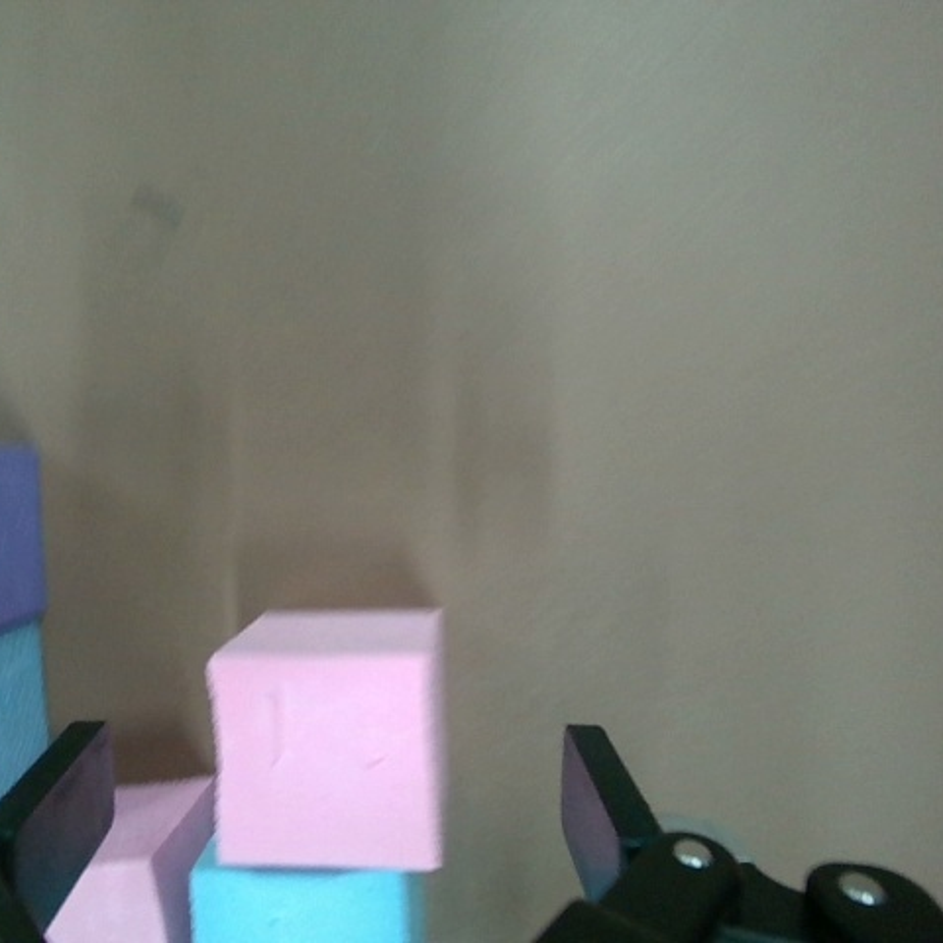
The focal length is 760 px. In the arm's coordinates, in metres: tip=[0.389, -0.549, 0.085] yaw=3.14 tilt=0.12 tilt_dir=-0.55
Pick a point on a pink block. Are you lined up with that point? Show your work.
Pink block: pixel (329, 718)
Going straight down, the gripper lands at: (361, 712)
Gap right in the image: about -0.009 m
Gap up in the image: about -0.001 m
Image right, in the arm's axes = (cos(yaw), sin(yaw)) = (cos(3.14), sin(3.14)) = (-1.000, 0.002)
Image up, in the arm's axes = (-sin(yaw), cos(yaw)) = (-0.002, -1.000)
Move = gap right * image right + gap up * image up = -0.009 * (-1.000, 0.002) + (-0.001) * (-0.002, -1.000) = (0.009, 0.001) m
Target = tip + move = (0.389, -0.549) + (0.009, 0.001) = (0.398, -0.548) m
Distance to move = sqrt(0.009^2 + 0.001^2) = 0.009 m
Lined up (within 0.02 m)? 0.009 < 0.02, so yes
